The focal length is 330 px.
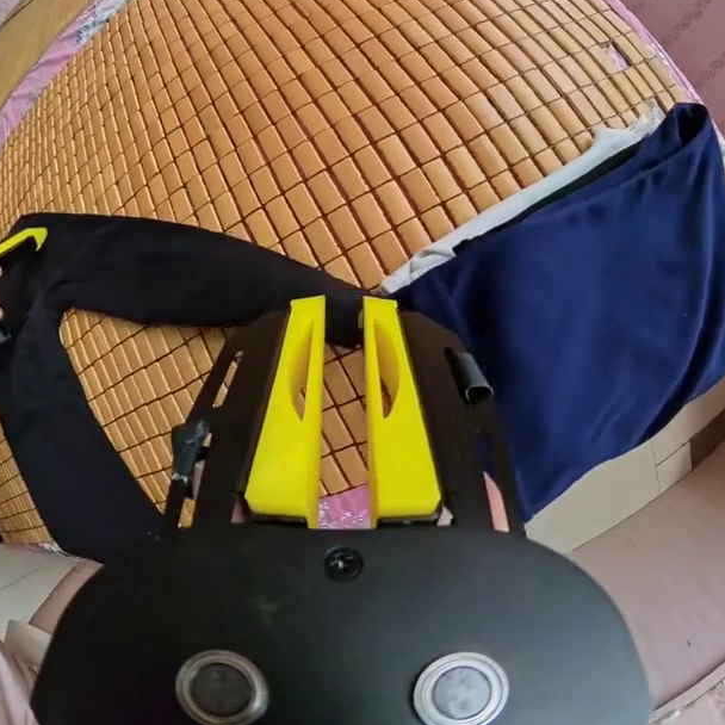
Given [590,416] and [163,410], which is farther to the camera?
[163,410]

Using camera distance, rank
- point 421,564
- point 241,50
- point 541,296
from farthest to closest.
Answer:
point 241,50 → point 541,296 → point 421,564

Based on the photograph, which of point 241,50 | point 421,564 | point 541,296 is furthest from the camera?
point 241,50

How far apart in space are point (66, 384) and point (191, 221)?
31.0 centimetres

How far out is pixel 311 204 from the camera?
0.28 metres

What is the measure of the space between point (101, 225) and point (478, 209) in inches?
17.00

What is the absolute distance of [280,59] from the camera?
255mm

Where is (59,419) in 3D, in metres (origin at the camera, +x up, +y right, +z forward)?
(-0.102, -0.429, 0.362)

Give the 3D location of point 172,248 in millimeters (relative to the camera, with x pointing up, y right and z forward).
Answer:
(114, -201, 304)

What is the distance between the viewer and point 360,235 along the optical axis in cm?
27.3

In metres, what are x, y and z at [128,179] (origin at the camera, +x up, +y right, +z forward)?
(0.213, -0.289, 0.307)

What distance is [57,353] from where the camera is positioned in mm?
360

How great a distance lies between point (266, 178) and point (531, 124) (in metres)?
0.26

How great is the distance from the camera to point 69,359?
37.0 centimetres

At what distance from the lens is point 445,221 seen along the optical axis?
10.24 inches

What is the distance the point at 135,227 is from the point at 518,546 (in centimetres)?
42.6

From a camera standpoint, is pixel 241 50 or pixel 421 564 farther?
pixel 241 50

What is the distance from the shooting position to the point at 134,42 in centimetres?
27.7

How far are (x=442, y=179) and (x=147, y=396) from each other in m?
0.39

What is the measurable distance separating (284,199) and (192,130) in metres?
0.16

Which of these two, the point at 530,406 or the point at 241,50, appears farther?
the point at 241,50

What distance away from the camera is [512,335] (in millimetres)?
177

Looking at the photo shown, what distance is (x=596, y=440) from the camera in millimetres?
200
